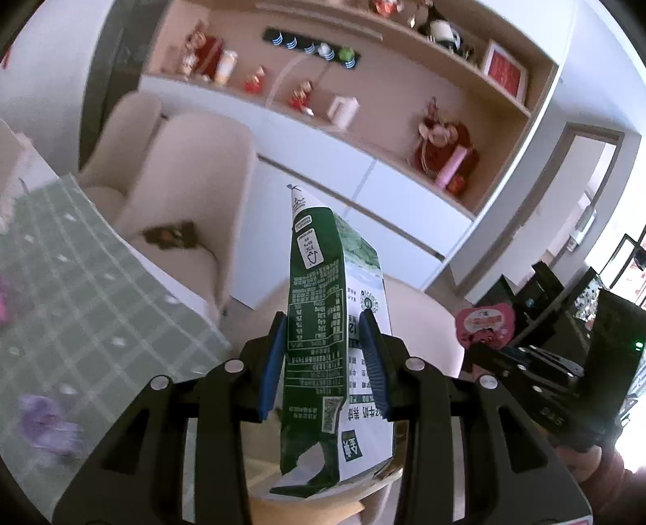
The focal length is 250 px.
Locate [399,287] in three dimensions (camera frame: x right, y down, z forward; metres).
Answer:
(0.115, 0.038, 0.364)

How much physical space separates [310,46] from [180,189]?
0.832 m

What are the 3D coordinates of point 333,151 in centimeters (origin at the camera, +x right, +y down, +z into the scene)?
(3.4, -37.7, 80.0)

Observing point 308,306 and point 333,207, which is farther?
point 333,207

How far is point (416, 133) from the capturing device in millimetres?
940

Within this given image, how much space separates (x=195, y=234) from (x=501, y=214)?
2654 millimetres

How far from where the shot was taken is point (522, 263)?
2067 mm

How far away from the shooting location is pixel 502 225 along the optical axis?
2.071 m

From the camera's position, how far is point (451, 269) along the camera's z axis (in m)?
2.762

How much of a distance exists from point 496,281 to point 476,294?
1.037m

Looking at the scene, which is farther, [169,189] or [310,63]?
[310,63]

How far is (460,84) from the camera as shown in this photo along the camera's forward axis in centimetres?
72.6

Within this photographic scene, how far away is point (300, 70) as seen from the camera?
2.931 feet

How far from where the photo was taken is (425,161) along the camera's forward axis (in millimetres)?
964

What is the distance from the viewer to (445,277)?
8.613 ft

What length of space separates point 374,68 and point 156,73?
3.499 feet

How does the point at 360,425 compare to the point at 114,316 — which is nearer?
the point at 360,425

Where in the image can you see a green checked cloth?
[79, 292]
